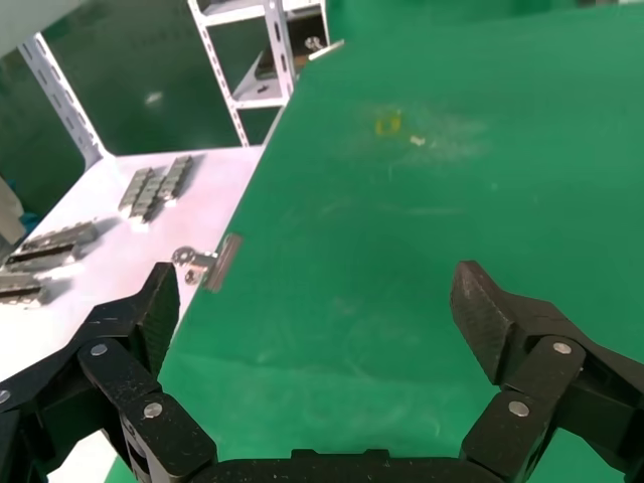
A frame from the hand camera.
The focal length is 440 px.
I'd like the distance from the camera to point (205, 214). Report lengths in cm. Approx. 70.6 cm
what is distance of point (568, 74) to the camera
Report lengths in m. Approx. 0.589 m
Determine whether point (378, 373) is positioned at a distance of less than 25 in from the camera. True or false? True
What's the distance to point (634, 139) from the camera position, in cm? Approx. 48.3 cm
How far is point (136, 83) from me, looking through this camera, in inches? Approx. 122.6 in
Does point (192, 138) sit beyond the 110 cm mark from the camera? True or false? True
